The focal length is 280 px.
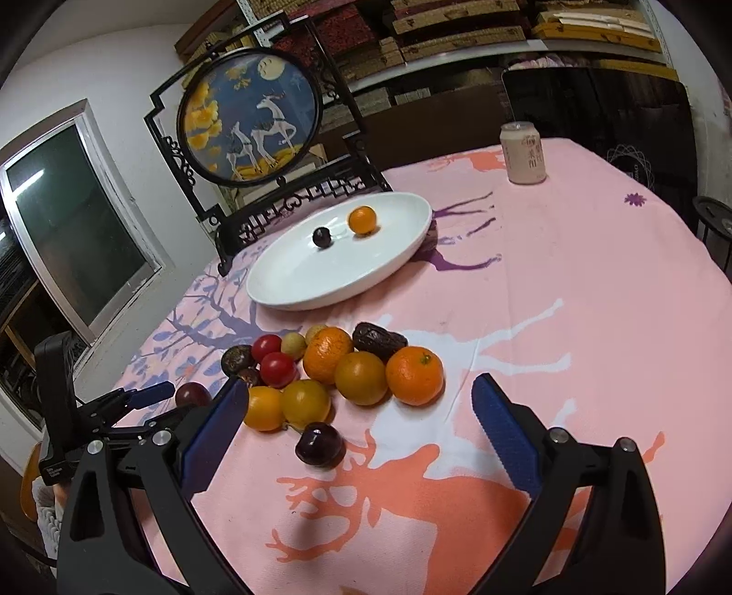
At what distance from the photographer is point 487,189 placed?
37.4cm

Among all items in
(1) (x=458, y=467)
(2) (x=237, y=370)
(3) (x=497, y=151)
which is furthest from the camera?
(3) (x=497, y=151)

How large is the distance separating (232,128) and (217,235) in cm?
23.1

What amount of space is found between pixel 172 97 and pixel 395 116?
129.7 centimetres

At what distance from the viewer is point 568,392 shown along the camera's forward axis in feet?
0.424

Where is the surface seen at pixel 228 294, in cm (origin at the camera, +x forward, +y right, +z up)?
(44.8, -23.0, 0.8)

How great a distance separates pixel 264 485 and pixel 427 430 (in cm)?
12.1

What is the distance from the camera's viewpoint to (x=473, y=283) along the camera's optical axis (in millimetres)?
240

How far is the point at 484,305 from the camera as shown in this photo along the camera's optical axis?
0.215m

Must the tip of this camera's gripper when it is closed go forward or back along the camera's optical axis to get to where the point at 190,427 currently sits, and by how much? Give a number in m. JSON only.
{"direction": "back", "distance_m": 0.058}

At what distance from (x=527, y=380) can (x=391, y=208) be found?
12.39 inches

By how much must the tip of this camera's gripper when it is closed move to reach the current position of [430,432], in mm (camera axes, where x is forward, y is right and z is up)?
(26, 40, -45)

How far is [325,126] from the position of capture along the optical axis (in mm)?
1161

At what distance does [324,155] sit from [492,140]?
0.758 meters

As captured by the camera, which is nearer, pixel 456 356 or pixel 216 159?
pixel 456 356

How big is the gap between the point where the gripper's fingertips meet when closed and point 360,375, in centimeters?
4.7

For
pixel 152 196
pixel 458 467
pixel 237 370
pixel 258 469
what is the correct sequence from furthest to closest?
pixel 152 196 > pixel 237 370 > pixel 258 469 > pixel 458 467

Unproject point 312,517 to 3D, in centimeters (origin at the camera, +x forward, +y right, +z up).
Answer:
(13.2, -3.0, -13.3)

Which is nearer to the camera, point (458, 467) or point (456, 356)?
point (458, 467)

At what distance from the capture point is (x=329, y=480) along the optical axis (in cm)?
15.2

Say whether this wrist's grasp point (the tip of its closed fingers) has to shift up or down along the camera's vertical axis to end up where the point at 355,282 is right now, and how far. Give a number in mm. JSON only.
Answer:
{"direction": "up", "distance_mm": 51}

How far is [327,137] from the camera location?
3.779ft

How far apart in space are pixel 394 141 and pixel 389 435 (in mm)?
1209

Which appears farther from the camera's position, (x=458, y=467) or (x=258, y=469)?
(x=258, y=469)

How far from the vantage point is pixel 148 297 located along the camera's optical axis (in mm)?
1083

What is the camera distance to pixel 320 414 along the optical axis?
0.587ft

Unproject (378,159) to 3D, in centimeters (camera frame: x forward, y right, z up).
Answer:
(115.9, 7.3, 63.0)
